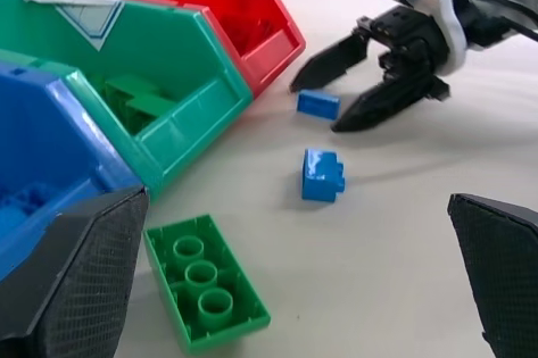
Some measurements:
In the depth comparison of the smaller blue brick seen at [312, 102] and the green block seen at [214, 306], the closer one is the green block.
The estimated width of the small studded blue block seen at [322, 175] is 2.2 cm.
Side to side, the width of the green block seen at [214, 306] is about 3.1 cm.
